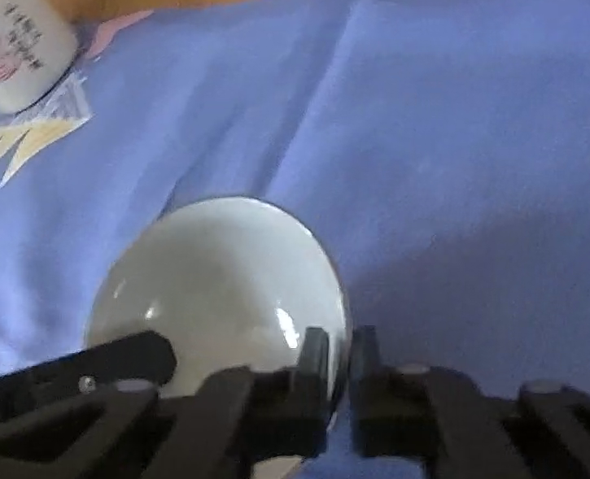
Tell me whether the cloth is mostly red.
No, it's mostly blue.
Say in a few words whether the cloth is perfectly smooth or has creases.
It has creases.
Would you say the mug at (10, 51) lies more than 62 centimetres from where the camera is? Write 1 for yes and 0 for no.
0
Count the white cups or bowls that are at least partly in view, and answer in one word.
Two
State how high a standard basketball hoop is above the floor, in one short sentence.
A standard basketball hoop is 10 feet (about 3.05 metres) above the floor.
